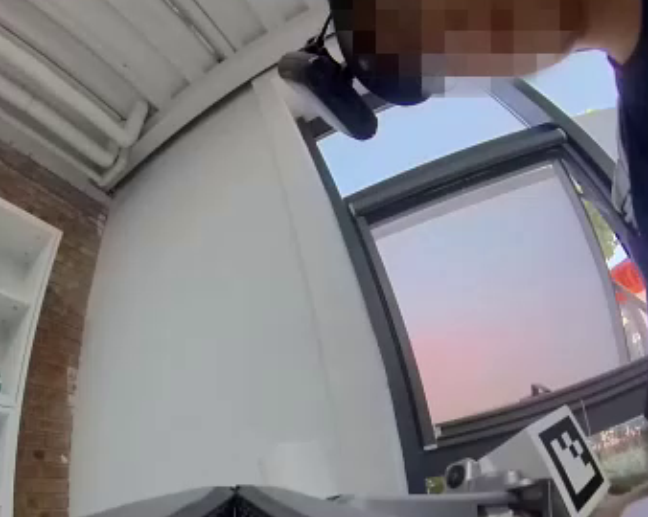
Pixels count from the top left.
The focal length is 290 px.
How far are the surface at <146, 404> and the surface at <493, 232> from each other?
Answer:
Approximately 1233 millimetres
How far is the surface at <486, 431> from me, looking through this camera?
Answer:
Approximately 629 millimetres
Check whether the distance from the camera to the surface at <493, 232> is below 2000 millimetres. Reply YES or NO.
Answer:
YES
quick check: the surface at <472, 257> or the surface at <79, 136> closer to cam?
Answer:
The surface at <472, 257>
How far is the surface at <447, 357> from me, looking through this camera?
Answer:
Approximately 800 millimetres
